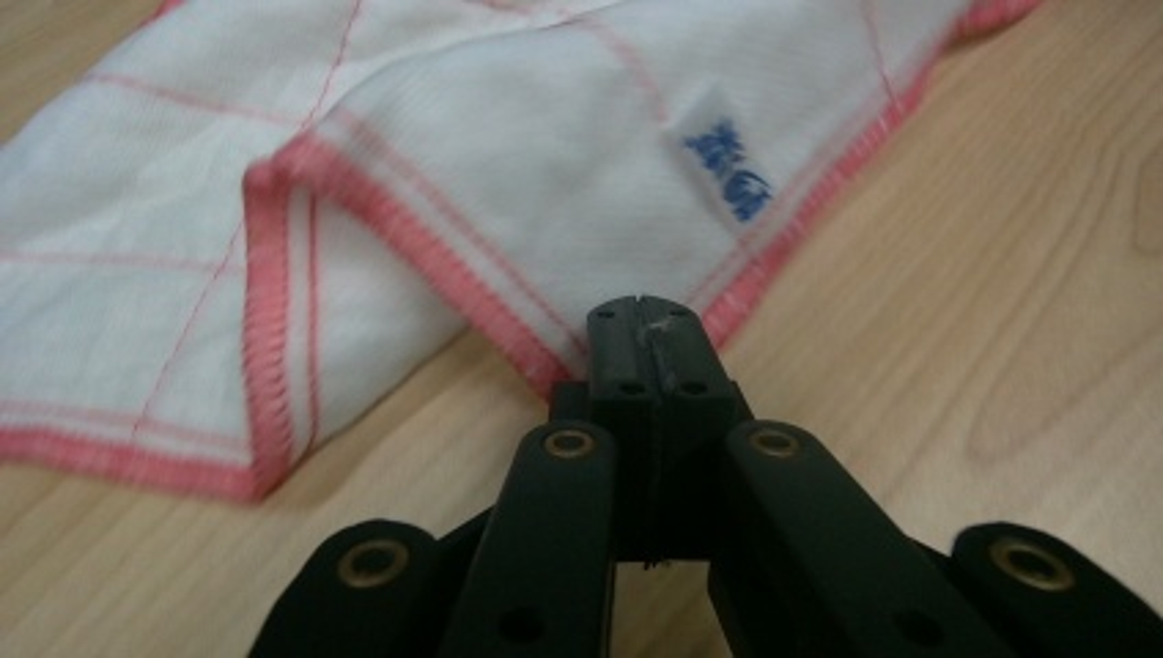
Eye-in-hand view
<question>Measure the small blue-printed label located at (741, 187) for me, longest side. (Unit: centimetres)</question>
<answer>The overall length of the small blue-printed label located at (741, 187) works out to 2.5 centimetres.</answer>
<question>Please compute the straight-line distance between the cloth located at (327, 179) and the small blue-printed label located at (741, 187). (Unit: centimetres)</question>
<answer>The distance from the cloth located at (327, 179) to the small blue-printed label located at (741, 187) is 7.5 centimetres.</answer>
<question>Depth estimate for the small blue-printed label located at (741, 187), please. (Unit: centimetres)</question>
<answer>The camera sees the small blue-printed label located at (741, 187) at a depth of 11.4 centimetres.</answer>
